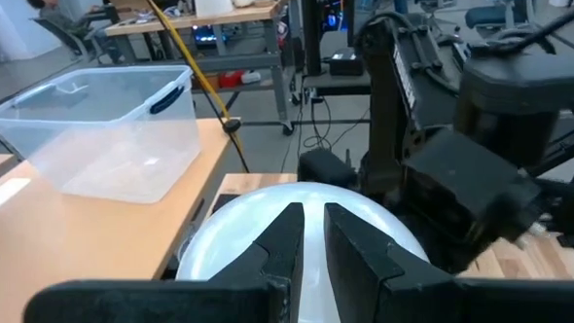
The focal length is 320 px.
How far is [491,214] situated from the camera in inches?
6.20

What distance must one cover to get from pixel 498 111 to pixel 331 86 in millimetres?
949

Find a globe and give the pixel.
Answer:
[363, 206]

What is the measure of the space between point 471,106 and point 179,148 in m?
0.845

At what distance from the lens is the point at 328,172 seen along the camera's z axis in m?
0.229

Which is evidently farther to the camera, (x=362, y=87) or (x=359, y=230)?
(x=362, y=87)

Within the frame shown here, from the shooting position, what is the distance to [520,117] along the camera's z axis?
0.184 m

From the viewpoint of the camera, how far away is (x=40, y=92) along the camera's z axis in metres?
0.898

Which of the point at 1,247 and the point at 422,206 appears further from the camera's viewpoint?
the point at 1,247

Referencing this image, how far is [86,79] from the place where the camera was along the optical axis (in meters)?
1.008

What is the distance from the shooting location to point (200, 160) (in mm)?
1016

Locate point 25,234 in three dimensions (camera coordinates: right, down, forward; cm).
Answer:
(-67.9, 19.1, 80.8)

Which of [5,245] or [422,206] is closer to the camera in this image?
[422,206]

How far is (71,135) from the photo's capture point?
740 millimetres

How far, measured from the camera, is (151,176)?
32.13 inches

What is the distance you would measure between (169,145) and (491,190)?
83.6cm

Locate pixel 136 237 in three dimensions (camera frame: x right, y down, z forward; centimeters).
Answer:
(-36.4, 18.5, 75.9)

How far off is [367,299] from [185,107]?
0.903 metres
